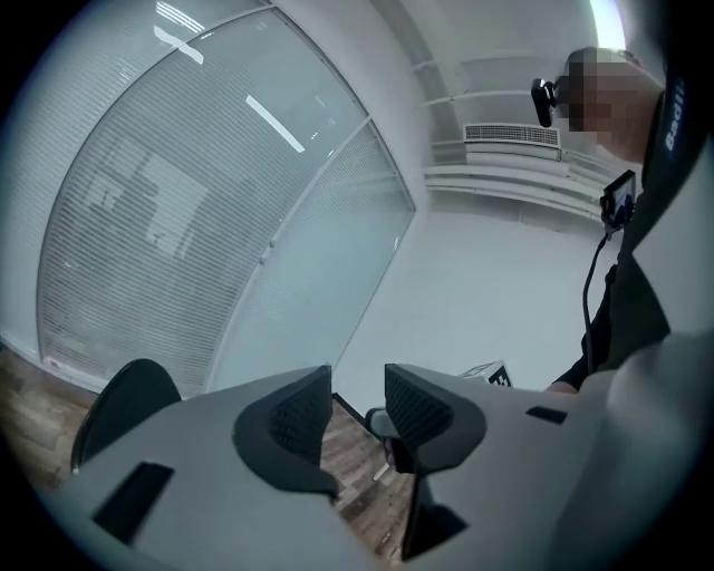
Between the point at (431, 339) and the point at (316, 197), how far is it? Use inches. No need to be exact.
The distance is about 62 inches.

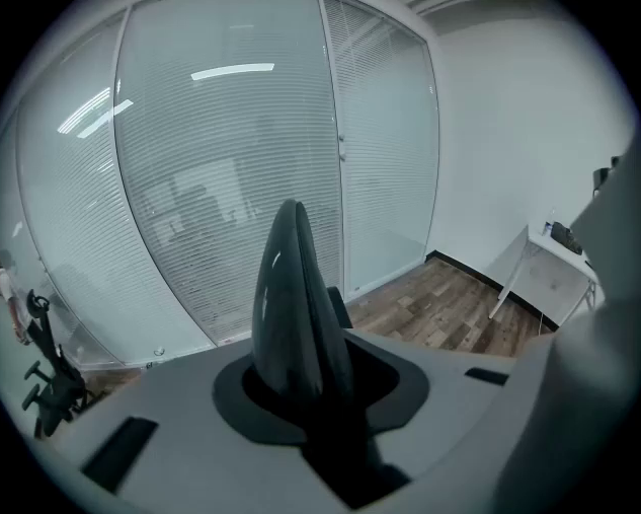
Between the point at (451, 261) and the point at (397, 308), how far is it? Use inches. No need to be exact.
The distance is about 42 inches.

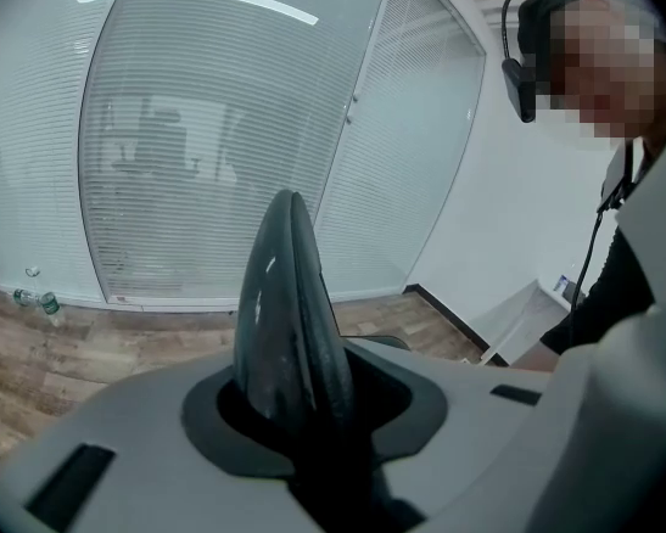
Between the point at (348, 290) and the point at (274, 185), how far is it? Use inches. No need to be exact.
The distance is about 37 inches.

